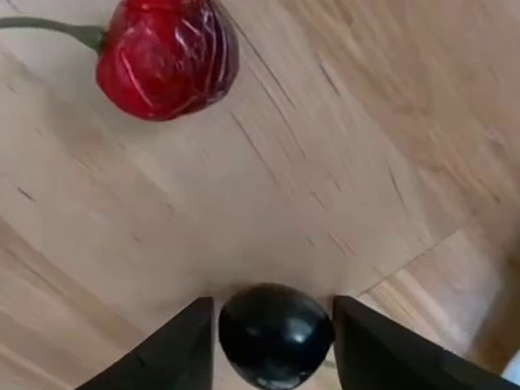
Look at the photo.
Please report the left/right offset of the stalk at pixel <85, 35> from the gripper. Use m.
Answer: 0.039 metres to the left
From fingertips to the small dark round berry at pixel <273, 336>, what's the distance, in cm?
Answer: 1.5 centimetres
